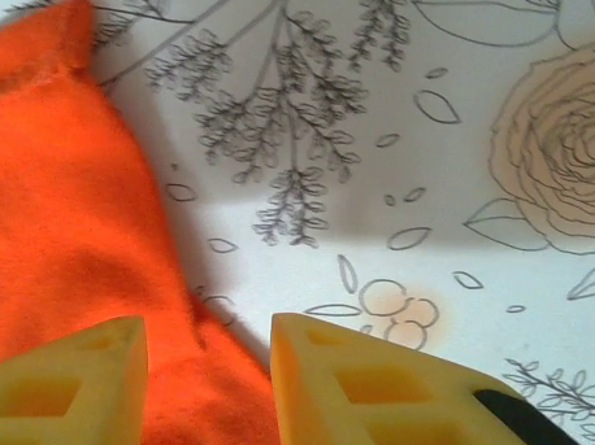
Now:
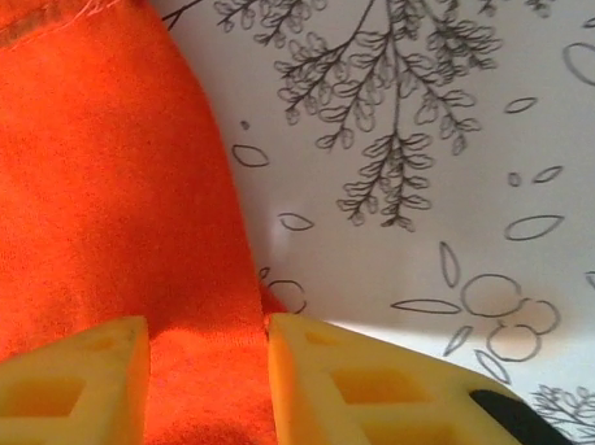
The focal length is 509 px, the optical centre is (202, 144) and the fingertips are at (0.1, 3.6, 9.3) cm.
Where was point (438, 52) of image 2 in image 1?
[321, 102]
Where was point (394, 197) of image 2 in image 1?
[298, 220]
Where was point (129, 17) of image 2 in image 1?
[73, 86]
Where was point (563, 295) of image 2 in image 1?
[438, 292]
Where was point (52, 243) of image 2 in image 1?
[19, 276]
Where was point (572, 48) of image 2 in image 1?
[420, 94]
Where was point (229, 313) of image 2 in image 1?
[171, 326]
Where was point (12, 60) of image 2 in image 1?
out of view
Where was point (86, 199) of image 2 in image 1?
[47, 236]
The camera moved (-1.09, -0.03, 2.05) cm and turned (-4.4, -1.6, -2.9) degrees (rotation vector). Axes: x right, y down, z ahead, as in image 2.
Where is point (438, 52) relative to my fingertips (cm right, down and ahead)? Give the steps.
Match in image 1: (321, 102)
Lens distortion: small
Corrected for the turn = (321, 102) rotated by (4.4, 1.6, 2.9) degrees = (340, 68)
Disparity in x = 340 − 438 = -98 px
Pixels from centre = 340 − 202 = 138 px
Depth = (focal length × move right − pixels from centre × move ahead) / disparity = (509 × (-1.09) − 138 × 2.05) / (-98) = (-554.81 − 282.9) / (-98) = -837.71 / (-98) = 8.5 cm
Right of the camera = (x − centre x) × depth / focal length = (438 − 202) × 8.5 / 509 = 3.9 cm
Down from the camera = (y − centre y) × depth / focal length = (52 − 144) × 8.5 / 509 = -1.5 cm
Offset = (right, down, depth) − fingertips = (3.9, -1.5, 8.5) − (0.1, 3.6, 9.3) = (3.8, -5.1, -0.8) cm
Would closing now pinch that exact spot? no
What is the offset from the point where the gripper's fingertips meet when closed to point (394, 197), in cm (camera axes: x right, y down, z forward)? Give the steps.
Match in image 1: (298, 220)
Lens distortion: small
Corrected for the turn = (298, 220) rotated by (4.4, 1.6, 2.9) degrees = (309, 186)
Disparity in x = 309 − 394 = -85 px
Pixels from centre = 309 − 202 = 107 px
Depth = (focal length × move right − pixels from centre × move ahead) / disparity = (509 × (-1.09) − 107 × 2.05) / (-85) = (-554.81 − 219.35) / (-85) = -774.16 / (-85) = 9.1 cm
Right of the camera = (x − centre x) × depth / focal length = (394 − 202) × 9.1 / 509 = 3.4 cm
Down from the camera = (y − centre y) × depth / focal length = (197 − 144) × 9.1 / 509 = 0.9 cm
Offset = (right, down, depth) − fingertips = (3.4, 0.9, 9.1) − (0.1, 3.6, 9.3) = (3.3, -2.7, -0.2) cm
Would closing now pinch that exact spot? no
